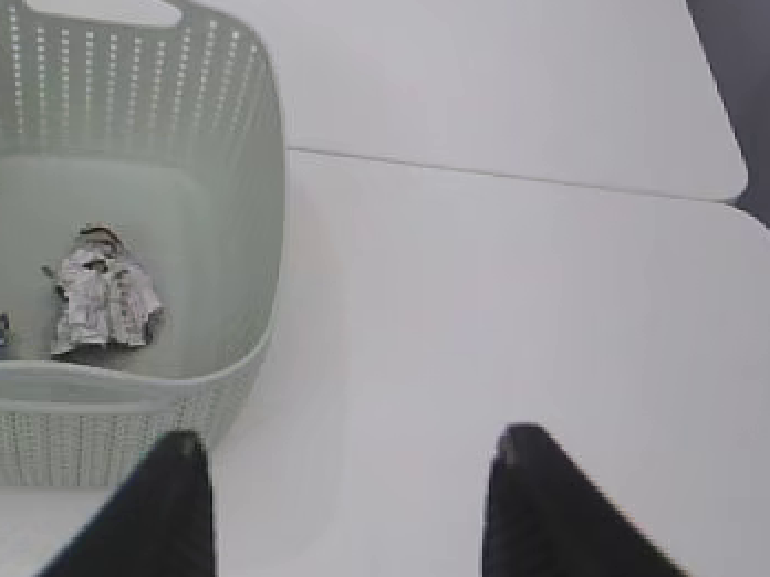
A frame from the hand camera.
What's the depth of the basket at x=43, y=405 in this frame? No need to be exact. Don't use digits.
Fourteen inches
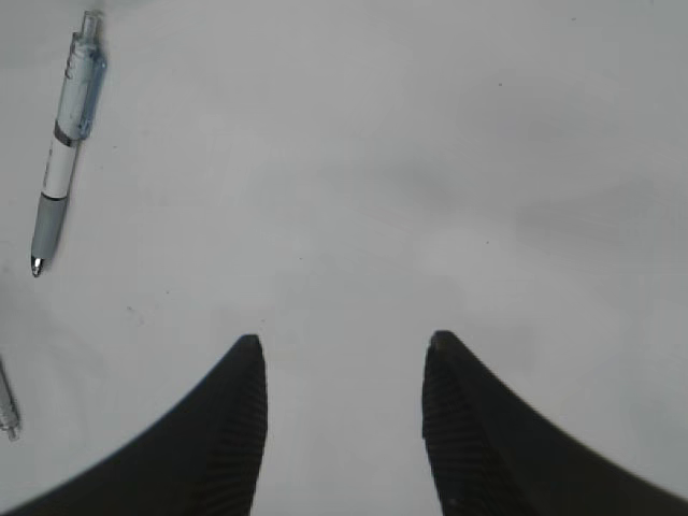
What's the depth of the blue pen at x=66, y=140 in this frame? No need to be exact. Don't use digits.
Ten inches
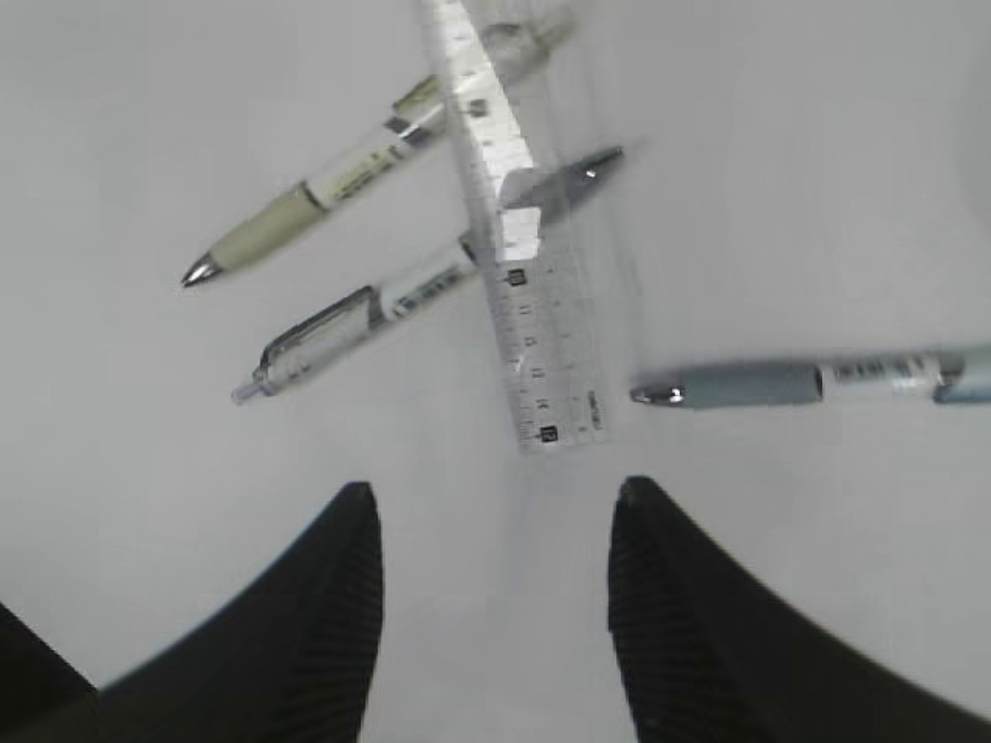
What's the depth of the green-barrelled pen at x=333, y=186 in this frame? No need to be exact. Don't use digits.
Nine inches
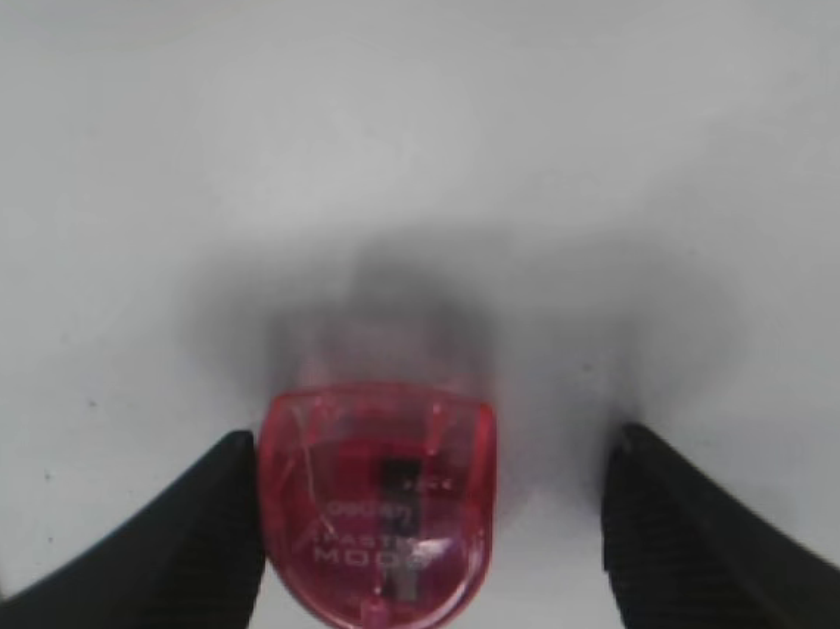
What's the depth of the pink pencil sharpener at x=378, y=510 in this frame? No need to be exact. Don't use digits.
Four inches
